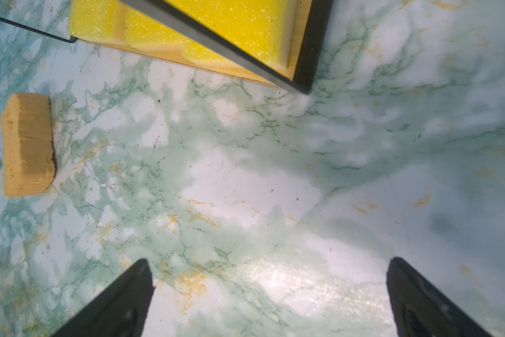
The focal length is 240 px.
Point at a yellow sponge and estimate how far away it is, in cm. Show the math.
Position in the image: (26, 121)
Edge pixels: (24, 93), (30, 194)
Span in the image = sqrt((30 - 24)**2 + (194 - 93)**2) = 101 px
Actual span ~ 11.7 cm
Distance = focal length * actual span / span in the image = 240 * 11.7 / 101 = 27.8 cm
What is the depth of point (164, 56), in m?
0.192
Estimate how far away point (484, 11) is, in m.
0.111
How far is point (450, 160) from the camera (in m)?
0.114
